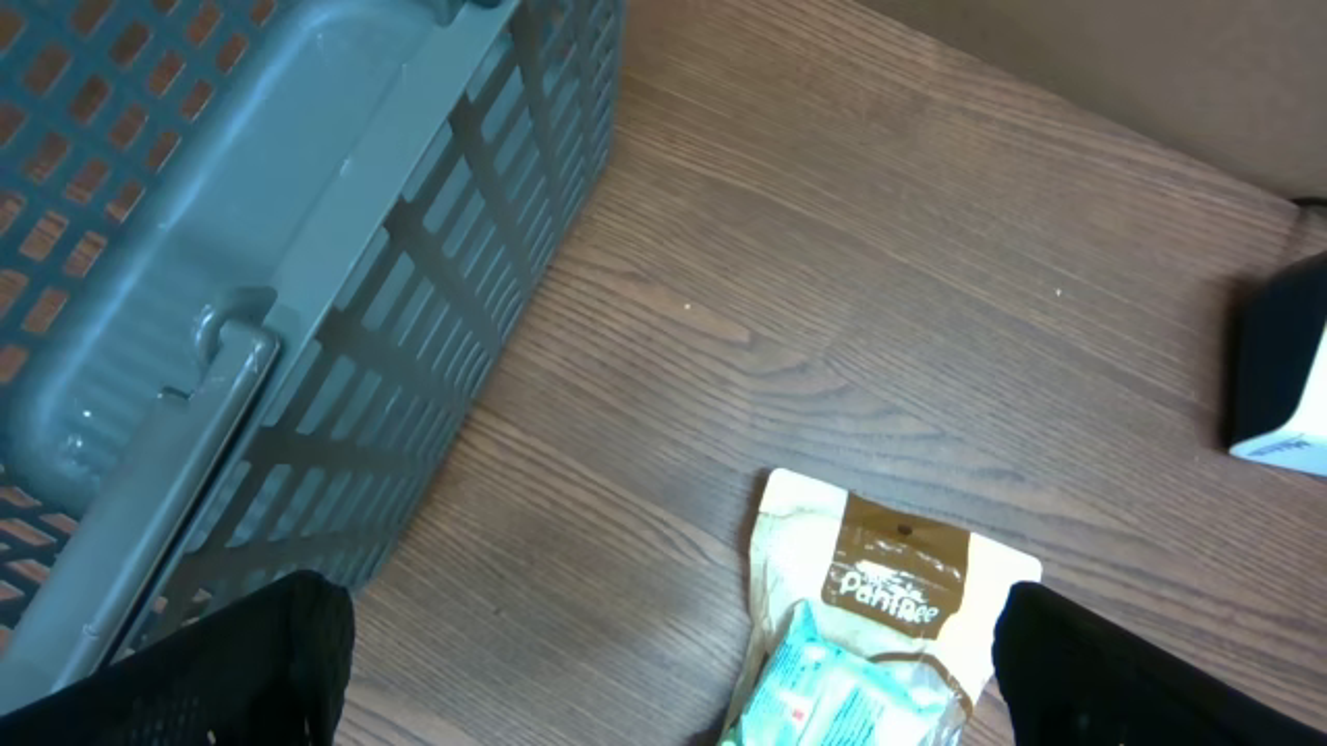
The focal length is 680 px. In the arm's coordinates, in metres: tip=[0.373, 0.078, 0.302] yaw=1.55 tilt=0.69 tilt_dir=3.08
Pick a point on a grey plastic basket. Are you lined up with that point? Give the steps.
Grey plastic basket: pixel (301, 173)
Spot straight below the gripper: (644, 551)
Error right in the image: about -0.223 m
Error up in the image: about 0.231 m
Image right, in the arm's axes = (cos(yaw), sin(yaw)) = (cos(1.55), sin(1.55)) = (0.021, 1.000)
Image up, in the arm's axes = (-sin(yaw), cos(yaw)) = (-1.000, 0.021)
Move = error right * image right + error up * image up = -0.223 * (0.021, 1.000) + 0.231 * (-1.000, 0.021) = (-0.236, -0.218) m
Goal = tip + move = (0.373, 0.078) + (-0.236, -0.218) = (0.137, -0.140) m
Length of the move = sqrt((-0.236)^2 + (-0.218)^2) = 0.321 m
Lined up (within 0.02 m)? 0.321 >= 0.02, so no
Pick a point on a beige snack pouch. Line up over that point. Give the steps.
Beige snack pouch: pixel (896, 581)
Spot straight below the gripper: (644, 551)
Error right in the image: about 0.133 m
Error up in the image: about -0.013 m
Image right, in the arm's axes = (cos(yaw), sin(yaw)) = (cos(1.55), sin(1.55)) = (0.021, 1.000)
Image up, in the arm's axes = (-sin(yaw), cos(yaw)) = (-1.000, 0.021)
Move = error right * image right + error up * image up = 0.133 * (0.021, 1.000) + (-0.013) * (-1.000, 0.021) = (0.016, 0.133) m
Goal = tip + move = (0.373, 0.078) + (0.016, 0.133) = (0.389, 0.211) m
Length of the move = sqrt(0.016^2 + 0.133^2) = 0.134 m
Lined up already (within 0.02 m)? 0.134 >= 0.02, so no
